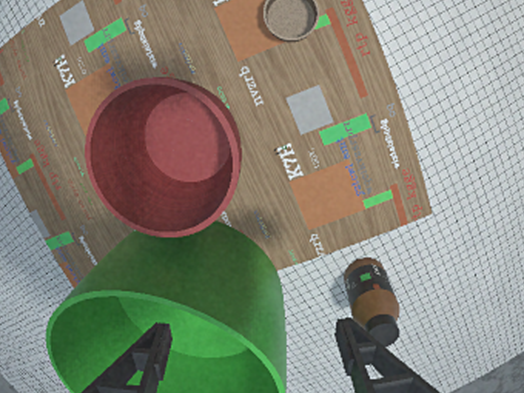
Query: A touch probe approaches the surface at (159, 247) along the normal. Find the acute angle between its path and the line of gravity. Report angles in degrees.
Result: 88 degrees.
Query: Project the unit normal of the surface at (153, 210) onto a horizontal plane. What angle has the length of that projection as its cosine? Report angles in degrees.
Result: 7 degrees.
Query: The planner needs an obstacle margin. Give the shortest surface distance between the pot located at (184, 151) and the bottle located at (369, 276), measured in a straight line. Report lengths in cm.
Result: 15.2 cm.
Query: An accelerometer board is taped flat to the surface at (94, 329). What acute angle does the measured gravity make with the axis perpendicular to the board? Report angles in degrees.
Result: 88 degrees.
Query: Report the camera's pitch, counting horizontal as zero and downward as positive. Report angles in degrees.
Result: 69 degrees.
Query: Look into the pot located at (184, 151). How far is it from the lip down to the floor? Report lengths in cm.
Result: 8.4 cm.
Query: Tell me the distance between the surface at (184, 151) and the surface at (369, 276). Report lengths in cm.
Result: 21.6 cm.
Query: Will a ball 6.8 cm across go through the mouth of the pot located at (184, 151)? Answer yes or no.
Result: Yes.
